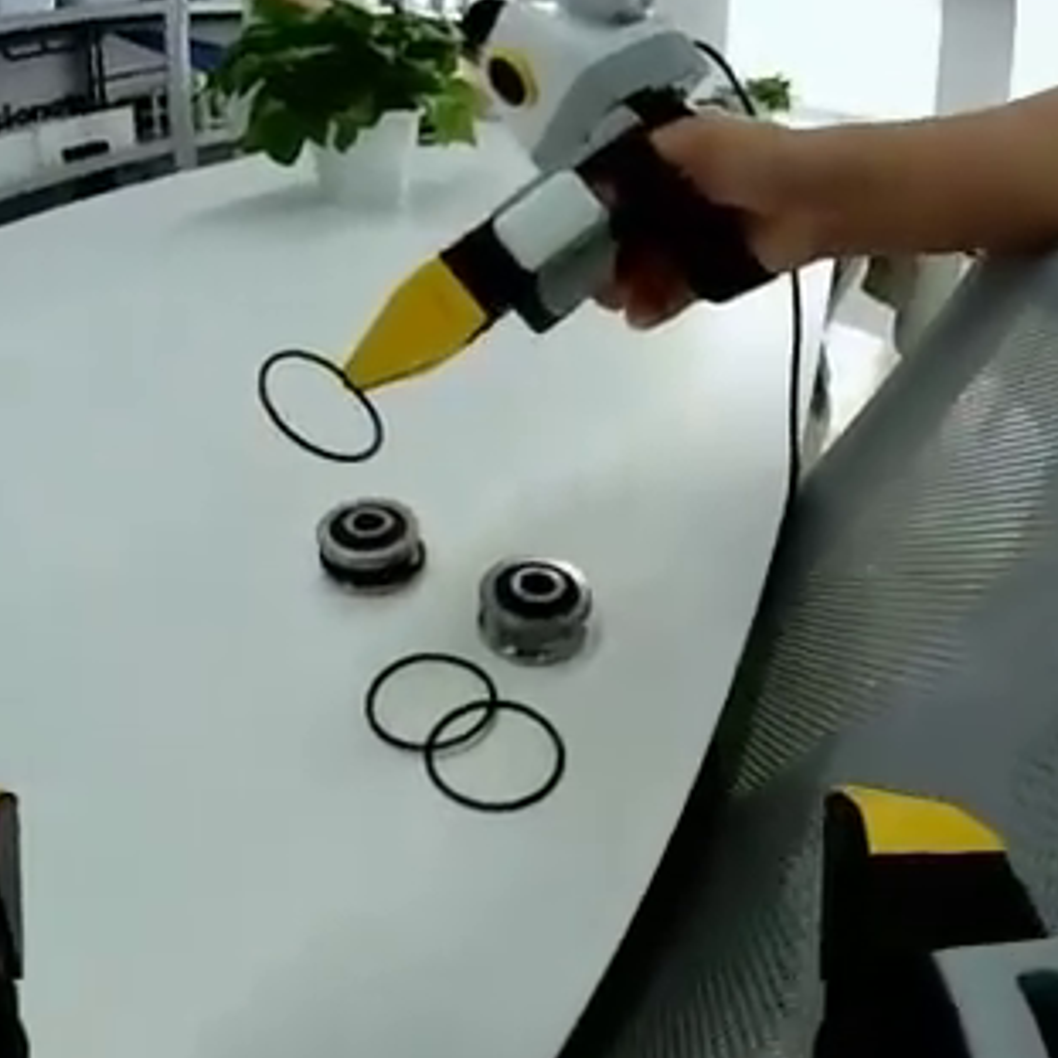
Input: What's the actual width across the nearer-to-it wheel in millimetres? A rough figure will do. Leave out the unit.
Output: 42
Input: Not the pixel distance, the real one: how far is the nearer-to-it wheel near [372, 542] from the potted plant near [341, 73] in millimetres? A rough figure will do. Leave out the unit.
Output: 733
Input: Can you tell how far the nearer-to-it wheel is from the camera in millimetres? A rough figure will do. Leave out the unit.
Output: 281
